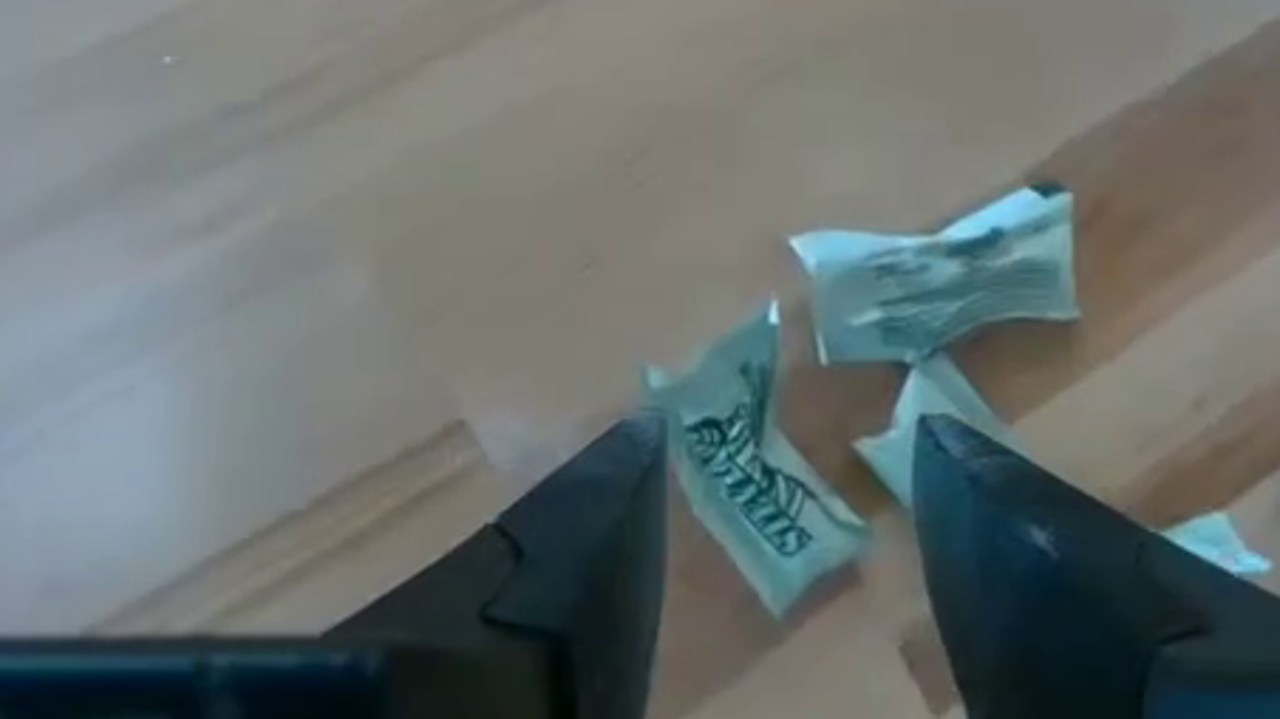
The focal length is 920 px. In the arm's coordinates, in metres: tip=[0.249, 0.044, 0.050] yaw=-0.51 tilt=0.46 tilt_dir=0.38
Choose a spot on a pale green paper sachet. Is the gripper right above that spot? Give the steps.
Pale green paper sachet: pixel (774, 510)
Going straight down, the gripper lands at: (680, 412)
Gap right in the image ~ 0.017 m
Gap up in the image ~ -0.018 m
Image right, in the arm's axes = (cos(yaw), sin(yaw)) = (cos(-0.51), sin(-0.51)) = (0.873, -0.488)
Image up, in the arm's axes = (-sin(yaw), cos(yaw)) = (0.488, 0.873)
Move = gap right * image right + gap up * image up = 0.017 * (0.873, -0.488) + (-0.018) * (0.488, 0.873) = (0.006, -0.024) m
New position = tip + move = (0.249, 0.044) + (0.006, -0.024) = (0.255, 0.020) m
Length of the move = sqrt(0.006**2 + (-0.024)**2) = 0.025 m
Lined up (within 0.02 m)? 0.025 >= 0.02, so no
